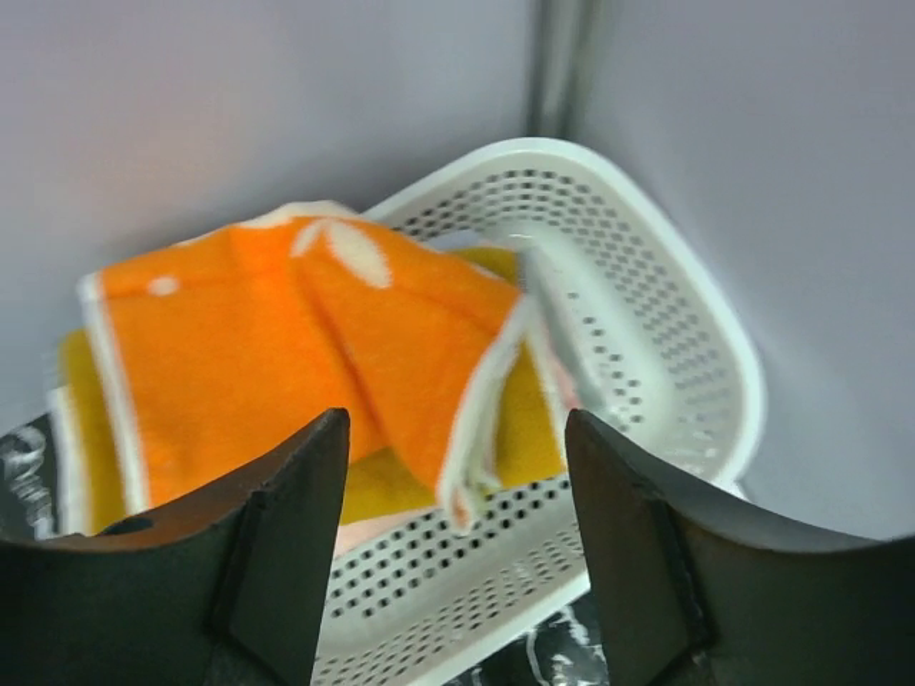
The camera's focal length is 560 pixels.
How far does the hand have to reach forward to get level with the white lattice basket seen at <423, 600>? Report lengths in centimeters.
about 3cm
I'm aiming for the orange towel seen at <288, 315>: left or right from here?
left
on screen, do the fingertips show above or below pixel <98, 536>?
above
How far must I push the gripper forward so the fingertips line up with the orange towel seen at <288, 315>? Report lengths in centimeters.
about 11cm
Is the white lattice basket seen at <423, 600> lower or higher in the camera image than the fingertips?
lower
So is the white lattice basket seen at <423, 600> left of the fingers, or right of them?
left
